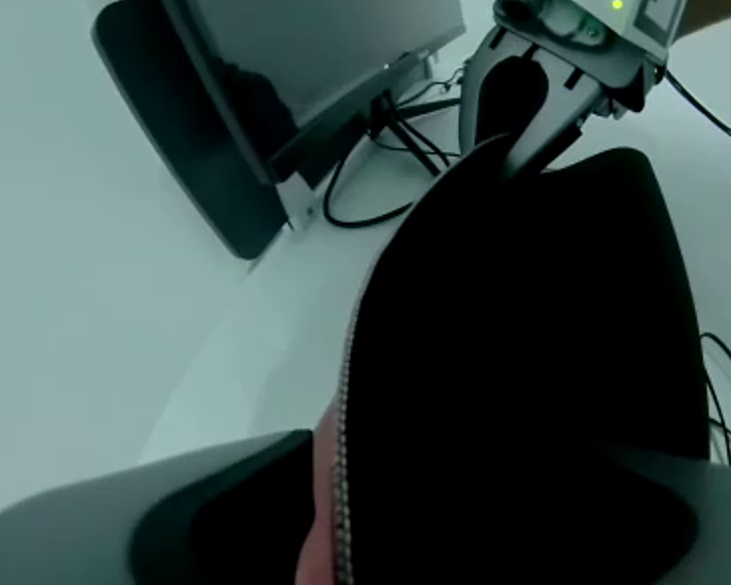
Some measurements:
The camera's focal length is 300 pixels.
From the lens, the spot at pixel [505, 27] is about 14 centimeters away.
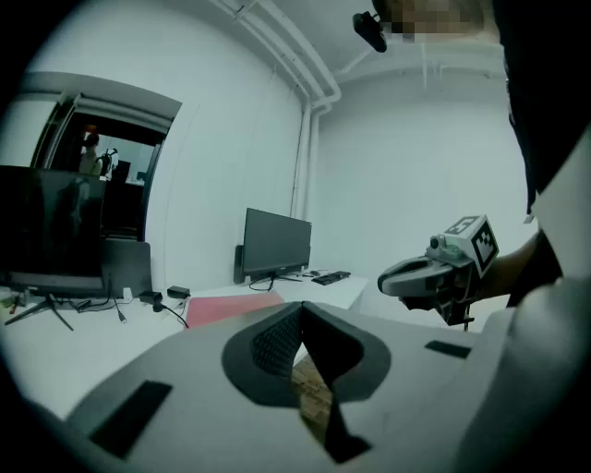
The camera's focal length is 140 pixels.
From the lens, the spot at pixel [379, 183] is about 124 centimeters away.
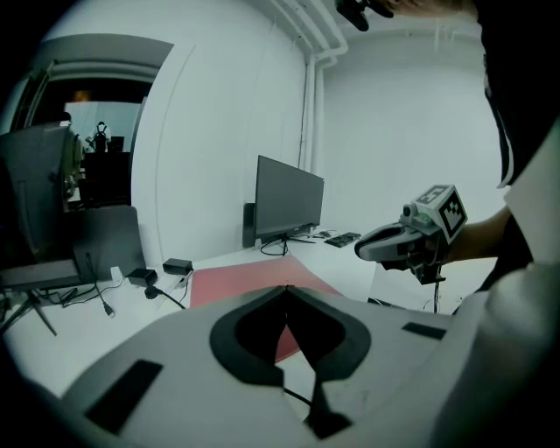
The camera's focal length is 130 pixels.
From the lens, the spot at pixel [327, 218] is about 138 centimeters away.
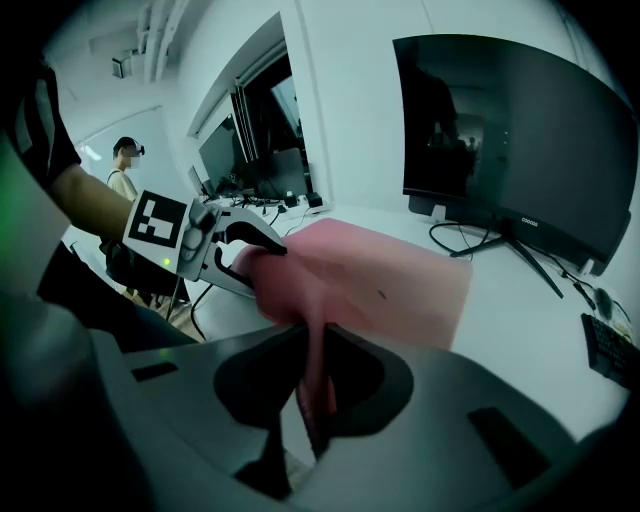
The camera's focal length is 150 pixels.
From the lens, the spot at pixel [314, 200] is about 52 centimeters away.
